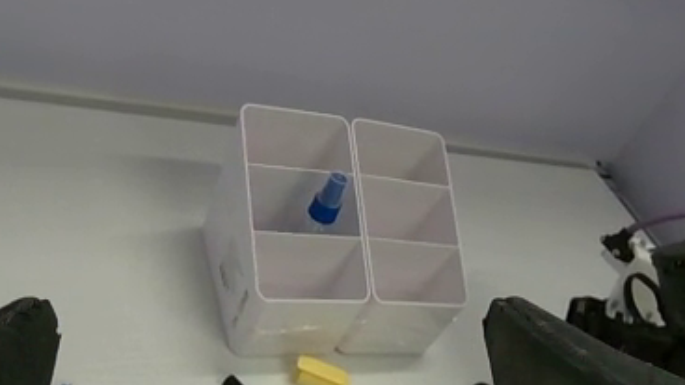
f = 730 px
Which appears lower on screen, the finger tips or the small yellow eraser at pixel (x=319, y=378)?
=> the small yellow eraser at pixel (x=319, y=378)
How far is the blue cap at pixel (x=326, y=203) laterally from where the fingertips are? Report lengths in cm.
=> 2.9 centimeters to the right
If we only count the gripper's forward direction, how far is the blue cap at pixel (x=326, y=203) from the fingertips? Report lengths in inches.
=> 11.2 inches
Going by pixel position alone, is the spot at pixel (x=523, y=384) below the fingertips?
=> yes
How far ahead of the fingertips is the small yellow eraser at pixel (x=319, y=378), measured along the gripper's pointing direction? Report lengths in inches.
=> 7.1 inches
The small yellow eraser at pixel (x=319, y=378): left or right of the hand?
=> right
